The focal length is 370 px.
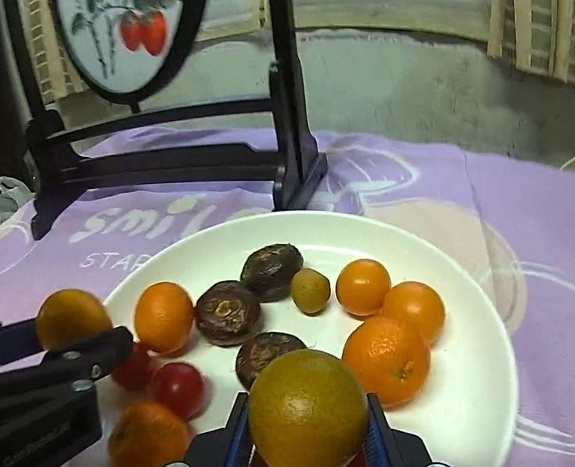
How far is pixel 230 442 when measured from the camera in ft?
0.27

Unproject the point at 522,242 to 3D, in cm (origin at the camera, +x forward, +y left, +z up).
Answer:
(26.0, -19.3, 0.1)

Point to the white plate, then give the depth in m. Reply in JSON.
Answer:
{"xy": [480, 381], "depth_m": 0.163}

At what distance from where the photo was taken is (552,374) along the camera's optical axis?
0.17 meters

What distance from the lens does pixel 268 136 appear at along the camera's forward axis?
0.49 m

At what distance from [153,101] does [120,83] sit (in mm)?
805

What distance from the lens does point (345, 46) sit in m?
0.83

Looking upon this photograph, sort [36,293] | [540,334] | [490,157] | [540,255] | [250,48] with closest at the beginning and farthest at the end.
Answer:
[540,334] → [540,255] → [36,293] → [490,157] → [250,48]

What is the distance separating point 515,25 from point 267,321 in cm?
68.5

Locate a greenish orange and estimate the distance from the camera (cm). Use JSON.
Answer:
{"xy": [306, 416], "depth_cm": 8.8}

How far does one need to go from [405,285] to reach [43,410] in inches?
7.28

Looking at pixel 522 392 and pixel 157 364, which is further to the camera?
pixel 157 364

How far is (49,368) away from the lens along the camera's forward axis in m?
0.10

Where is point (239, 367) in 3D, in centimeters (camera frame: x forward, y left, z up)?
(18.7, 2.7, -7.1)

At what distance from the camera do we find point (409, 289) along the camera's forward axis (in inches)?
7.76

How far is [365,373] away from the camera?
161mm

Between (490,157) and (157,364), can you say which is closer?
(157,364)

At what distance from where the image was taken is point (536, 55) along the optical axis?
502 mm
